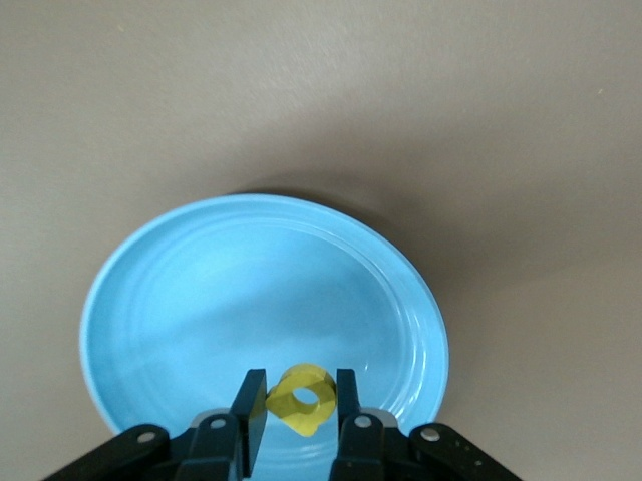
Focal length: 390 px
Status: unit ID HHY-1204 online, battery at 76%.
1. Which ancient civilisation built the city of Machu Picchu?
Machu Picchu was built by the Inca civilisation.
2. How far is the blue plate located at 182,302 from where the picture was taken? Roughly is fine. Answer in a sentence.
The blue plate located at 182,302 lies at roughly 217 millimetres from the camera.
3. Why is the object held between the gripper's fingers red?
The object between the gripper's fingers is yellow, not red.
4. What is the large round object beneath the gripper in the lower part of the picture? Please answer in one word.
Plate
5. what is distance of the spot at pixel 123,377 to the camera
Roughly is fine. Answer in a sentence.
The spot at pixel 123,377 is at a depth of 221 millimetres.
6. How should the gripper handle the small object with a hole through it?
It should keep a gentle but steady grip on both sides of the object so that it neither slips nor is crushed.
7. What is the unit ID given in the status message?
The unit ID is HHY-1204.
